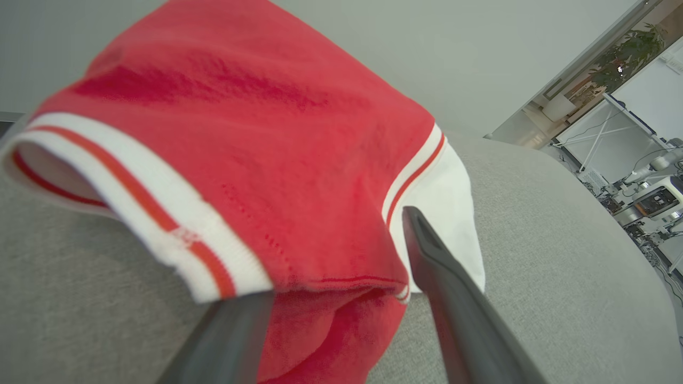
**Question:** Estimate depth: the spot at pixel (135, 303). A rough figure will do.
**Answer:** Depth: 10 cm.

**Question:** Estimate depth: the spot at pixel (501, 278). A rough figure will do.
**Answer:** Depth: 20 cm.

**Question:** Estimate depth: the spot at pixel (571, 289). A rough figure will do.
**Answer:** Depth: 24 cm.

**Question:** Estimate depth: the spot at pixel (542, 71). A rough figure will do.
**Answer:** Depth: 78 cm.

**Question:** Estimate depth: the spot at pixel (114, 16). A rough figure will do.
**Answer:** Depth: 33 cm.

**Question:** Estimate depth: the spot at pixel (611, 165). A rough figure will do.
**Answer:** Depth: 238 cm.

